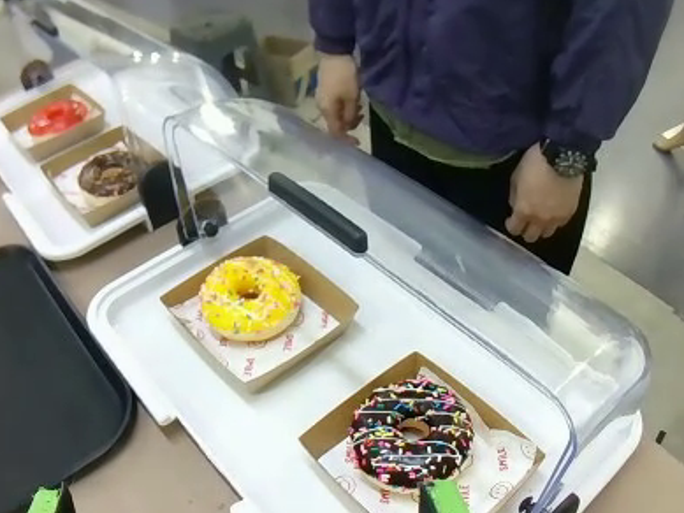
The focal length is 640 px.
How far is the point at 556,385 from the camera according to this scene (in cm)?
32.7

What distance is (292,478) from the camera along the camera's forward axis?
1.538ft

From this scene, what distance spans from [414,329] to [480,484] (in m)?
0.165

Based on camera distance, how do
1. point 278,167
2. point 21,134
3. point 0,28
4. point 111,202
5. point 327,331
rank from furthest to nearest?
point 0,28
point 21,134
point 111,202
point 327,331
point 278,167

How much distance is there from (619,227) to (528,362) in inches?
72.03

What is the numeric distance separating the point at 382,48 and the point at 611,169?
170.3 cm

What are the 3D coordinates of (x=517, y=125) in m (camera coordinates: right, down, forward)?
(0.212, -0.158, 0.737)

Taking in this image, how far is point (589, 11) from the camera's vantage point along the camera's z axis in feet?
1.926

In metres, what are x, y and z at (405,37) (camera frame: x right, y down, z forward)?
(0.079, -0.265, 0.740)

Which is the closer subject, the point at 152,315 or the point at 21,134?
the point at 152,315

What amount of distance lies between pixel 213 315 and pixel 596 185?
1900 mm

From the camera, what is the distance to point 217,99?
576 mm

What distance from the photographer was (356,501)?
1.473ft

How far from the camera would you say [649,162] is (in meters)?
2.216

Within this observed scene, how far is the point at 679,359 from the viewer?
156.2 centimetres

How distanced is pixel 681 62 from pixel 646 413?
2.133m

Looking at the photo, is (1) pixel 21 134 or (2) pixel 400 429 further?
(1) pixel 21 134

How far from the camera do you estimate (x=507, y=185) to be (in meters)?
0.846

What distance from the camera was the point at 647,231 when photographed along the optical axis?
194.2cm

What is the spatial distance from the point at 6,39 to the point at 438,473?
337.1cm

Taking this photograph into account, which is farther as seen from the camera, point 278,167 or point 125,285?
point 125,285

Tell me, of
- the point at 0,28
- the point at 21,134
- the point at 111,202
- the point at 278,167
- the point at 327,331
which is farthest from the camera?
the point at 0,28

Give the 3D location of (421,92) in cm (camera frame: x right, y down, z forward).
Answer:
(9.8, -20.1, 75.9)
